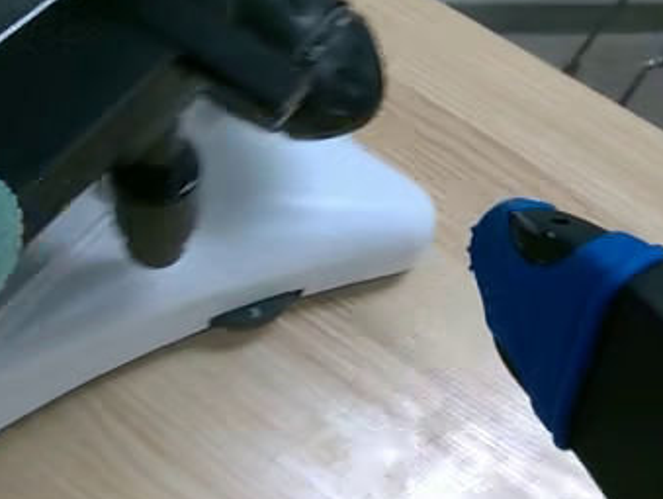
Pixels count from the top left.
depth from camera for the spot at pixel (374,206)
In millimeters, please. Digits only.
332
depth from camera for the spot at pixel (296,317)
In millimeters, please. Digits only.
352
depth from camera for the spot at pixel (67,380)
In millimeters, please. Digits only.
289
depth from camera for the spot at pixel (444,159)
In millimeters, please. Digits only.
415
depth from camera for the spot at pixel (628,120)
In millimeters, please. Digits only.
455
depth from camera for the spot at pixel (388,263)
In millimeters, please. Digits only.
347
